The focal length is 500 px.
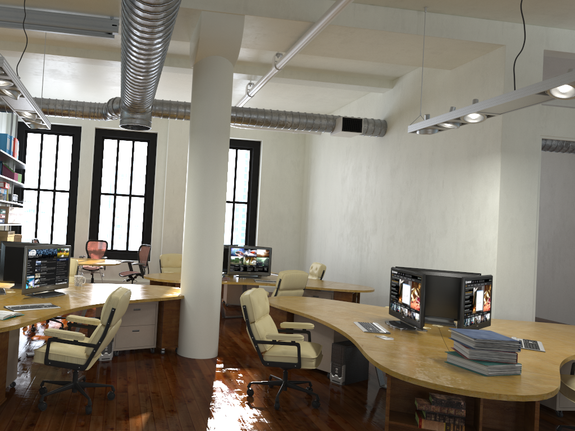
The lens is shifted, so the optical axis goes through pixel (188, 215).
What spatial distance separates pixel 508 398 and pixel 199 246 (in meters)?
3.70

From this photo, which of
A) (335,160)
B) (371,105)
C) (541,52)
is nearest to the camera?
(541,52)

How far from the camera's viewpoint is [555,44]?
644cm

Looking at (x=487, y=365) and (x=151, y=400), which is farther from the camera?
(x=151, y=400)

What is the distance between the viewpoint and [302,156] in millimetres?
13175

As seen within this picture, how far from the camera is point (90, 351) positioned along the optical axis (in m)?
4.11

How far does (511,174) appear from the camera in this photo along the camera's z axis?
20.8ft

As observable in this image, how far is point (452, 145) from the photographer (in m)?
7.25

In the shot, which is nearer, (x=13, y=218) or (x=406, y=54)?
(x=406, y=54)

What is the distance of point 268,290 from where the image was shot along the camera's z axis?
12951mm

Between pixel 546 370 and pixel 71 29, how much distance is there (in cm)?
583

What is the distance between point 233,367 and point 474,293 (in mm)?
2628

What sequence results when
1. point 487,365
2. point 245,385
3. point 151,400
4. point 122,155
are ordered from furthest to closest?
1. point 122,155
2. point 245,385
3. point 151,400
4. point 487,365

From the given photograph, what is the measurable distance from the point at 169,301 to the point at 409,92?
557 centimetres

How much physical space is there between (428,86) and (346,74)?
1426mm

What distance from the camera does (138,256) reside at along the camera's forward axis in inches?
424

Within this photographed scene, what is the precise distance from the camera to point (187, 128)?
12.5 m

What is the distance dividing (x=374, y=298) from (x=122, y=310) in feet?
21.1

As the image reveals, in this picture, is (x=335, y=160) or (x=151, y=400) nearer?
(x=151, y=400)

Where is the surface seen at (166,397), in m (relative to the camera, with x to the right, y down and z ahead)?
(-0.20, 1.69, 4.63)

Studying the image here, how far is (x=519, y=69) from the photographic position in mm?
6368

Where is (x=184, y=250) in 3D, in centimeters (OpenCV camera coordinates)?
(-4, 43, 622)

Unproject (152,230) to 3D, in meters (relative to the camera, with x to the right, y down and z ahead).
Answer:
(-0.90, 0.39, 12.63)
